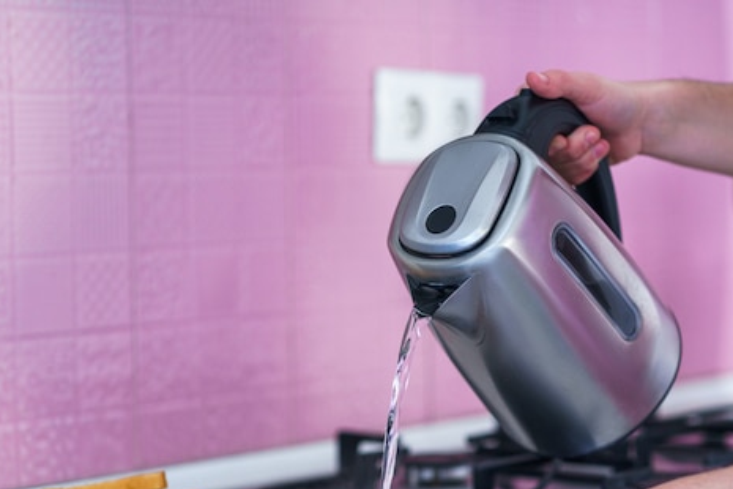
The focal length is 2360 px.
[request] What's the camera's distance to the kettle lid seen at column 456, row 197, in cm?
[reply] I'd say 140.5 centimeters.
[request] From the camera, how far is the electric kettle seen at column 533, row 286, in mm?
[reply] I'd estimate 1420 millimeters.
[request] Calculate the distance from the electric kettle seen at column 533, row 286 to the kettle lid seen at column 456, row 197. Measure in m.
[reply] It's about 0.071 meters.
